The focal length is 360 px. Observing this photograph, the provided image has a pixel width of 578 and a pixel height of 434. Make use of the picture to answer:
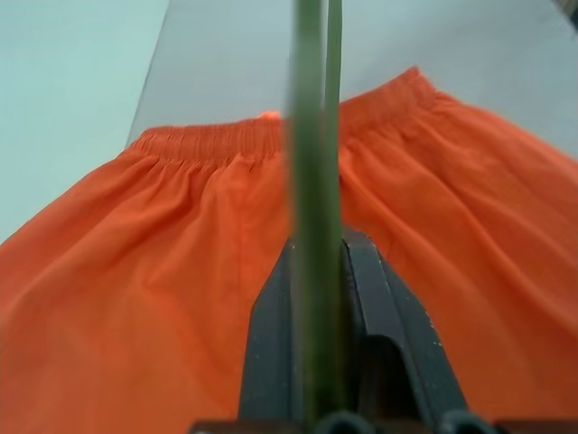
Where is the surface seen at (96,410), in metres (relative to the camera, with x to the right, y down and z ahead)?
(-0.100, 0.102, 0.185)

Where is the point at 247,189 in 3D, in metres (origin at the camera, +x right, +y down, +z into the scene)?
(-0.026, -0.019, 0.238)

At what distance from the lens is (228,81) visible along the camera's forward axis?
0.343m

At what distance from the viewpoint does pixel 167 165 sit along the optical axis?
10.23 inches

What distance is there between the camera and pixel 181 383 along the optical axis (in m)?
0.184

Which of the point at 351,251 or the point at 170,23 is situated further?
the point at 170,23

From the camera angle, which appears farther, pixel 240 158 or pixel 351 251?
pixel 240 158

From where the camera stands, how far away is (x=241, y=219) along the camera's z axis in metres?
0.227

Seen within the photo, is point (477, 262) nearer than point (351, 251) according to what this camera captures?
No

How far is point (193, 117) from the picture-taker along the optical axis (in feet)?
1.066

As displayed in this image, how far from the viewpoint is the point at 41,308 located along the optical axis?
8.23 inches

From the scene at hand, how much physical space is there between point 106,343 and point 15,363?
0.051m

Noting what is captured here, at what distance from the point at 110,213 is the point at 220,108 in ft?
0.465

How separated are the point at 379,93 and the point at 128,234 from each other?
7.83 inches

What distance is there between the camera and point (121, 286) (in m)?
0.216

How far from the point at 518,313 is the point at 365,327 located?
0.147 metres

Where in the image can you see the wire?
(311, 226)

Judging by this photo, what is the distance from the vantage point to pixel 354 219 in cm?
21.3
